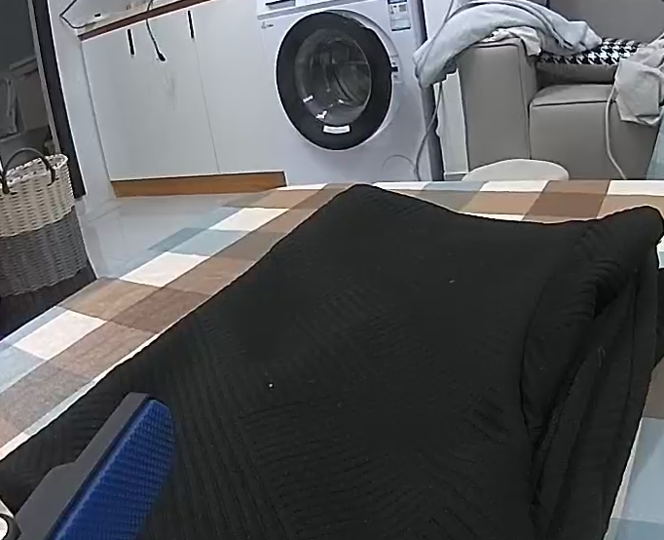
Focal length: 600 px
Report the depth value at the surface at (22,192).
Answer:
4.5 feet
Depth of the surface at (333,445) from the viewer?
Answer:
0.7 feet
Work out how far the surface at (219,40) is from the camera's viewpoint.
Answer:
7.6 feet
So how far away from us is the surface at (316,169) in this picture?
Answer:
7.6 feet
